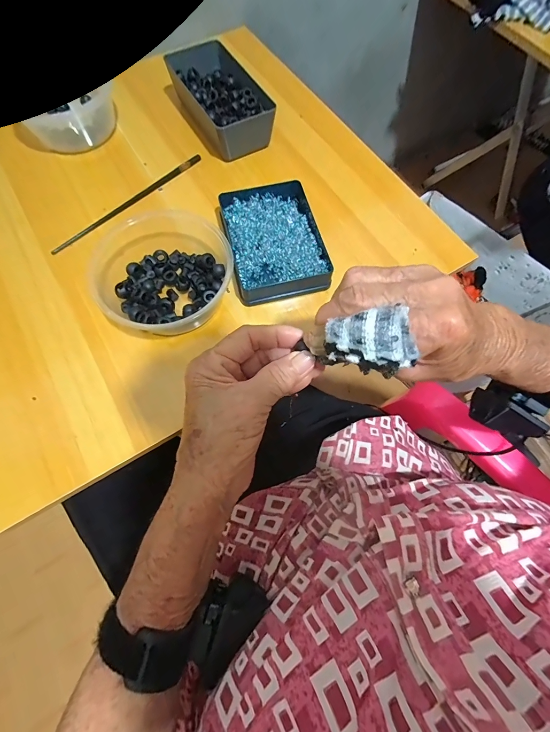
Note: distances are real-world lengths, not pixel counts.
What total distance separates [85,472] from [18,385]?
0.404 ft

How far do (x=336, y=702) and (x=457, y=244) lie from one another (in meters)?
0.452

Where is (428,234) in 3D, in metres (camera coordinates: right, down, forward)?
(0.200, -0.171, 0.415)

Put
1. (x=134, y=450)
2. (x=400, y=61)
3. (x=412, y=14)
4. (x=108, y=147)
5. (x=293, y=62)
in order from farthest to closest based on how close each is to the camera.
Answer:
(x=400, y=61)
(x=412, y=14)
(x=293, y=62)
(x=108, y=147)
(x=134, y=450)

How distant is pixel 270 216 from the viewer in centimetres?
39.6

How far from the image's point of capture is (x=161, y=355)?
34.9cm

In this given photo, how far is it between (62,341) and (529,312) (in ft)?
2.967

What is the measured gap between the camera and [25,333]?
0.362 m

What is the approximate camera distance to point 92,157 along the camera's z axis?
45.7 centimetres

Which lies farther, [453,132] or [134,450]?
[453,132]

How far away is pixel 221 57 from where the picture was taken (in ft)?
1.597

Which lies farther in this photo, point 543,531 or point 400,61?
point 400,61

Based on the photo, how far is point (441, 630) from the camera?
6.47 inches

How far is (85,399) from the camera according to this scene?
1.099ft

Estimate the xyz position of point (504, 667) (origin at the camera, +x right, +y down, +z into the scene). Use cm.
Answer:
(10.6, 13.9, 14.8)

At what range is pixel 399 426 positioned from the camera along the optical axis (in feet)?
1.125

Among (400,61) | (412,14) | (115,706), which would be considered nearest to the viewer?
(115,706)

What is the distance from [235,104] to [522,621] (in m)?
0.588

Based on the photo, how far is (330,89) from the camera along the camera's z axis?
29.20 inches

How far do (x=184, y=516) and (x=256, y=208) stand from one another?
35.7 cm

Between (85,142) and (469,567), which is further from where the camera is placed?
(85,142)

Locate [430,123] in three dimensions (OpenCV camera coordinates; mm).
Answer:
(488, -760, 998)

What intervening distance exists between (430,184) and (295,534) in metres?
1.256
